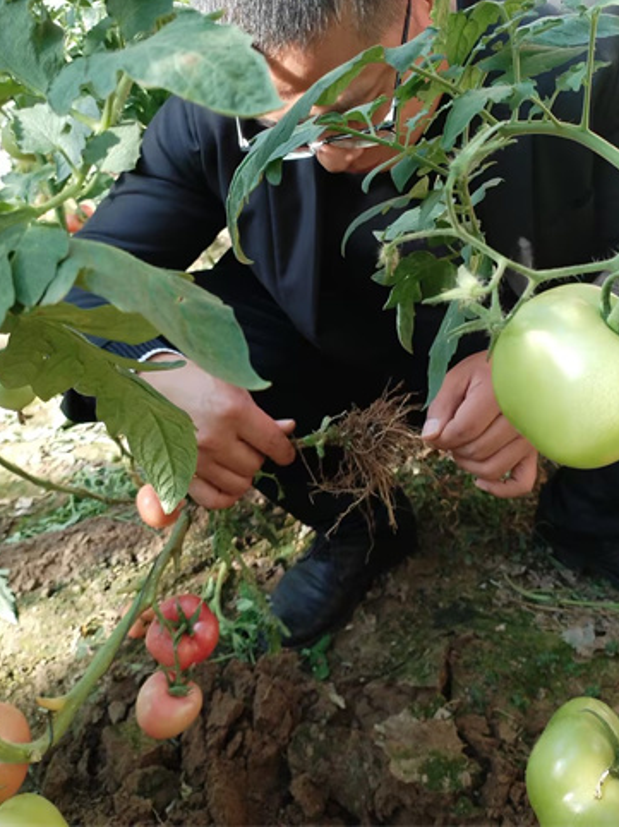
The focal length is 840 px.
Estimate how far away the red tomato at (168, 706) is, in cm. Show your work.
Edges: (160, 670), (160, 740)
Real size ≈ 8.4 cm
Size in the image = 740 - 670 = 70 px
Depth = focal length · real size / size in the image = 840 · 8.4 / 70 = 100.8 cm
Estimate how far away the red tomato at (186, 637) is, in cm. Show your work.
Edges: (184, 594), (184, 670)
Real size ≈ 9.6 cm
Size in the image = 670 - 594 = 76 px
Depth = focal length · real size / size in the image = 840 · 9.6 / 76 = 106.1 cm
